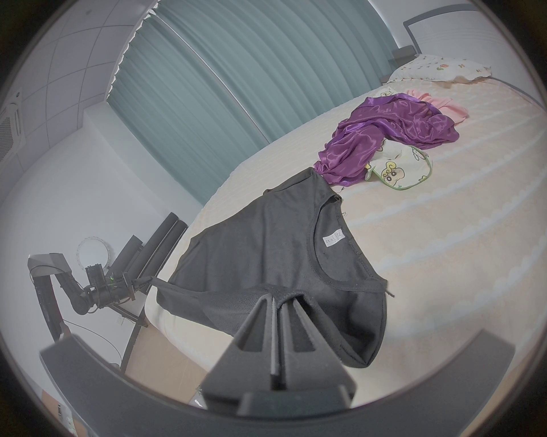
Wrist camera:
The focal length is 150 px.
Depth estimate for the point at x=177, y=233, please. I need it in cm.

Around 197.0 centimeters

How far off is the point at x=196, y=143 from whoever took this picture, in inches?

Around 65.7 inches

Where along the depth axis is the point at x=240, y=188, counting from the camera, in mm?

Around 736 millimeters

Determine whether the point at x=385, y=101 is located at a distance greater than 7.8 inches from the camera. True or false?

True

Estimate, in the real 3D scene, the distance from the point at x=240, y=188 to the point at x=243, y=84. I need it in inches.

Around 48.8 inches

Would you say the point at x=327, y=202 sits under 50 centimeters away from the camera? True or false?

True

